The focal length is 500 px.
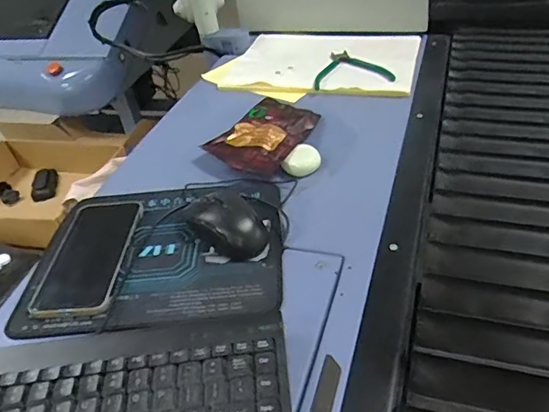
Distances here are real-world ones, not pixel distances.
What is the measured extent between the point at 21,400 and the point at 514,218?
1.537 ft

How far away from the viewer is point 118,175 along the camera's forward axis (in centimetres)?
68.9

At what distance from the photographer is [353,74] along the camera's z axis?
0.811 m

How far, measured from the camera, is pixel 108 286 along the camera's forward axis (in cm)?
49.1

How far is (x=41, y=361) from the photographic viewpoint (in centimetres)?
40.5

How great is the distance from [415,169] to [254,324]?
0.297m

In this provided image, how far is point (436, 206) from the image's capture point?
550 mm

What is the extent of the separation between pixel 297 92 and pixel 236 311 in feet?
1.389

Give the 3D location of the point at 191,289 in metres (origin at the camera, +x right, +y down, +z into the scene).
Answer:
(-0.079, 0.079, 0.484)

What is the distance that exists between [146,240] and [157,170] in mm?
164

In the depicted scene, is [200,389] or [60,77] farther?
[60,77]

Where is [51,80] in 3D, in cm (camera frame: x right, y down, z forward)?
(-61.1, -34.4, 139.8)

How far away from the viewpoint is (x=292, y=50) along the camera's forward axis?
899 mm

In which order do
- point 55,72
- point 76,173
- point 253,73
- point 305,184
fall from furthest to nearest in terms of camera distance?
point 55,72 → point 76,173 → point 253,73 → point 305,184

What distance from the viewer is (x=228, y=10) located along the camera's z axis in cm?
100.4

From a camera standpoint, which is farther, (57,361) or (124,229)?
(124,229)

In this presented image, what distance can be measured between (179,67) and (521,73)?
6.236 ft

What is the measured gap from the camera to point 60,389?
38.4cm

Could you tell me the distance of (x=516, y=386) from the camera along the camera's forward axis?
377mm

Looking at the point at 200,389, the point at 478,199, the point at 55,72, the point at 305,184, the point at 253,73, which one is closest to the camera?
the point at 200,389

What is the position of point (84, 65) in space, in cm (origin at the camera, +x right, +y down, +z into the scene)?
(-52.3, -38.6, 139.9)

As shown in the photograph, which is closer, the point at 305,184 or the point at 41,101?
the point at 305,184

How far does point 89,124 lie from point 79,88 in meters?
0.451
